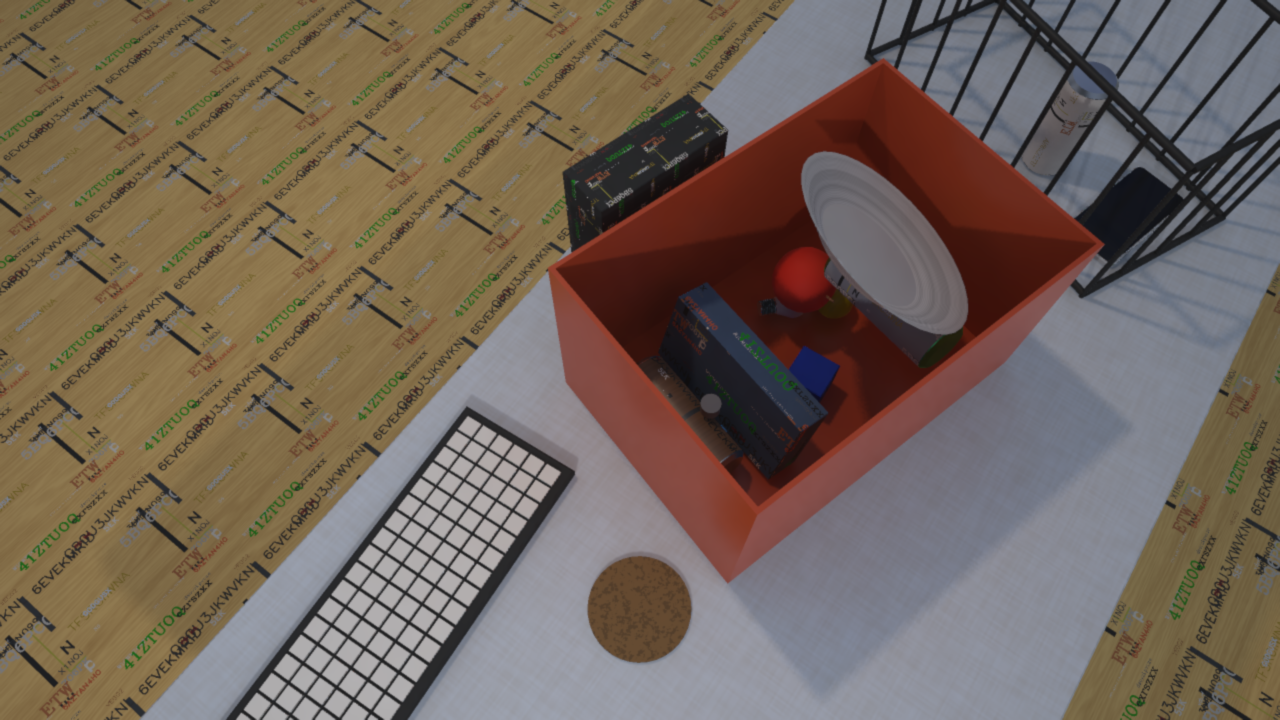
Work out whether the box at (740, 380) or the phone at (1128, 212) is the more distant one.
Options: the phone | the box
the phone
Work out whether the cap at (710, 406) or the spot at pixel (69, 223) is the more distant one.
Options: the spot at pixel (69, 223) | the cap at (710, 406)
the spot at pixel (69, 223)
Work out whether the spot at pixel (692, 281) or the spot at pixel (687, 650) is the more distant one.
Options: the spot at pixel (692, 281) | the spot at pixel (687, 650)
the spot at pixel (692, 281)
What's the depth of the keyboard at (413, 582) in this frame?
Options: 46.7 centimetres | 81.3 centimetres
81.3 centimetres
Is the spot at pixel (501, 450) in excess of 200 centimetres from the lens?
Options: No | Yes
No
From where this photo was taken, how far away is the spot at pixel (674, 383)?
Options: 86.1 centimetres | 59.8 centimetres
86.1 centimetres
